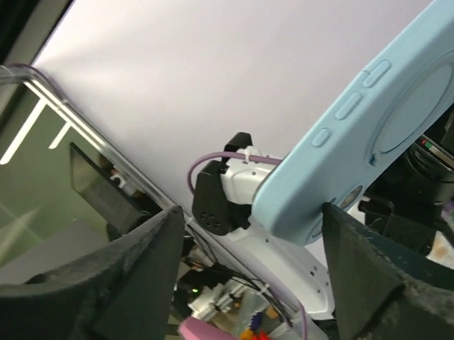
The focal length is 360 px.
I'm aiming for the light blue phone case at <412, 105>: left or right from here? Right.
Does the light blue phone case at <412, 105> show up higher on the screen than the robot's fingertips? Yes.
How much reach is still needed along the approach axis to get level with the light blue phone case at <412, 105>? ~0.024 meters.
